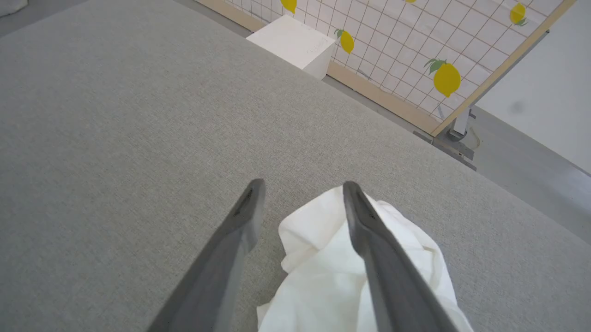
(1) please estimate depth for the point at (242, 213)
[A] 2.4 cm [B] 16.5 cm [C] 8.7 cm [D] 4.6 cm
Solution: [C] 8.7 cm
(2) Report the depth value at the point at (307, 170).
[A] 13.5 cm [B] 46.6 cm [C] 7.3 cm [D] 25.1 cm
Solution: [D] 25.1 cm
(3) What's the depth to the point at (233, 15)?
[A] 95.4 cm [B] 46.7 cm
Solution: [A] 95.4 cm
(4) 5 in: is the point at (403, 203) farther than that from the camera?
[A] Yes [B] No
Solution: [A] Yes
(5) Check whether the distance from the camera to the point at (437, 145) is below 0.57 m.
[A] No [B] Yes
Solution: [A] No
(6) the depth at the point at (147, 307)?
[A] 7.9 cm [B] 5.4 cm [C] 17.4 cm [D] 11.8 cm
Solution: [C] 17.4 cm
